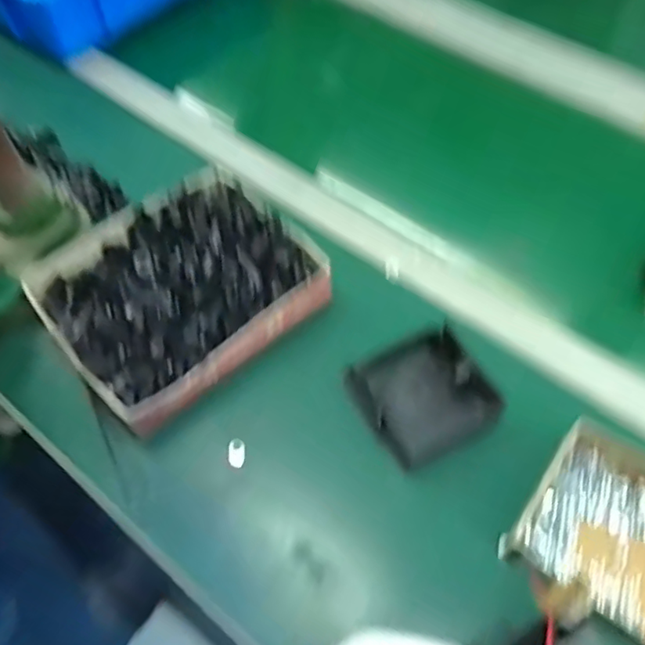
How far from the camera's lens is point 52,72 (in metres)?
0.709

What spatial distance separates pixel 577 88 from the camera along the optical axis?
0.680m

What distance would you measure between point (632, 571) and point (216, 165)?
0.455m

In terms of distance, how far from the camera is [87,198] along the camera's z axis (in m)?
0.543

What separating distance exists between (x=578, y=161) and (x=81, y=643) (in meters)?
1.062

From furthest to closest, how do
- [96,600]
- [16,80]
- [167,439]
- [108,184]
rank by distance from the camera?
1. [96,600]
2. [16,80]
3. [108,184]
4. [167,439]

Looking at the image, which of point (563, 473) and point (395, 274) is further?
point (395, 274)

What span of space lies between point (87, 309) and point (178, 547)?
201 mm

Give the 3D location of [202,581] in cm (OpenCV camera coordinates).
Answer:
(-8.0, 17.2, 38.6)

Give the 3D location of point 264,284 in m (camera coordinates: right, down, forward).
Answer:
(-0.046, -0.030, 0.459)

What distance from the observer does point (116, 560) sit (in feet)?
3.429

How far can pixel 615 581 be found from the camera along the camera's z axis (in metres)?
0.387

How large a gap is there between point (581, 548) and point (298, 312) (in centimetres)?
26.6

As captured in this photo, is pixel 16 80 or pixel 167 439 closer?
pixel 167 439

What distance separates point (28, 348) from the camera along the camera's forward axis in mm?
483

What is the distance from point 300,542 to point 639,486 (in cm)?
24.3

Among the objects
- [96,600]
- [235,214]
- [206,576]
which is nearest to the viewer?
[206,576]

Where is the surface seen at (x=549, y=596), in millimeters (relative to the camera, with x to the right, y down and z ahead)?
(133, 161, 341)

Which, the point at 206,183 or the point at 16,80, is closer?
the point at 206,183

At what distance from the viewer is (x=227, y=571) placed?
15.39 inches

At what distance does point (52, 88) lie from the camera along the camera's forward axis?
0.684 m

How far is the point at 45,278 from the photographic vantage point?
473 mm
